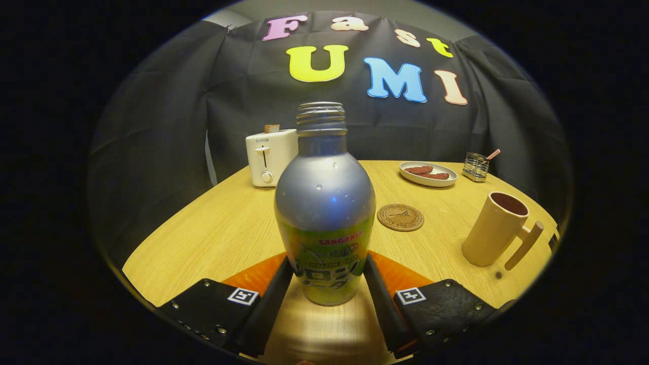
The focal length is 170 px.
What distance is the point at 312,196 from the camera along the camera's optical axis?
0.271 feet

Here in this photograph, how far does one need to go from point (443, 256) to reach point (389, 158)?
2.330 feet

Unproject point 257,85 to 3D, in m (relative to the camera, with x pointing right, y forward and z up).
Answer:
(-0.348, 0.601, 0.574)

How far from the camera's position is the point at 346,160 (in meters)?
0.093

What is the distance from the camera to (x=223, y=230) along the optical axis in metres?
0.261

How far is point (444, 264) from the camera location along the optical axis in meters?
0.170

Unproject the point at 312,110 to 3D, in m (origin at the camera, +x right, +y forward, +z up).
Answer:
(-0.010, 0.082, 0.050)

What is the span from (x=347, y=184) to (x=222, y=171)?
919mm

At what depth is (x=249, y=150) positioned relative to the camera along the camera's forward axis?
38.3 centimetres

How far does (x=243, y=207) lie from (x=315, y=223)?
0.318 meters

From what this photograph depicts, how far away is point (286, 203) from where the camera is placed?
0.088 meters

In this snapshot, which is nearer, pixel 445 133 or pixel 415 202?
pixel 415 202

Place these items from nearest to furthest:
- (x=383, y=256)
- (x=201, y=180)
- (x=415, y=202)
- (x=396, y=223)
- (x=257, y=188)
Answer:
1. (x=383, y=256)
2. (x=396, y=223)
3. (x=415, y=202)
4. (x=257, y=188)
5. (x=201, y=180)

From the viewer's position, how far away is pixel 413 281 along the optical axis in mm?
86

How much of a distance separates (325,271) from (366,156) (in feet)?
2.512

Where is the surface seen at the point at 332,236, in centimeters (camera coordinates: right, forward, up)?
(0.2, 8.7, -3.0)

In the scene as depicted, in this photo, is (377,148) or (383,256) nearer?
(383,256)

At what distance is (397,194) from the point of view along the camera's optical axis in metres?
0.381

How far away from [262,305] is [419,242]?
23.7 cm

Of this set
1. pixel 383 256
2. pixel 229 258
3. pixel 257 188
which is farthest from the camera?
pixel 257 188

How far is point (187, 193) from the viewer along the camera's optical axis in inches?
22.37

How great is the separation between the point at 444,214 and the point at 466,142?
0.922 meters

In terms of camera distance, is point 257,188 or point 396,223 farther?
point 257,188
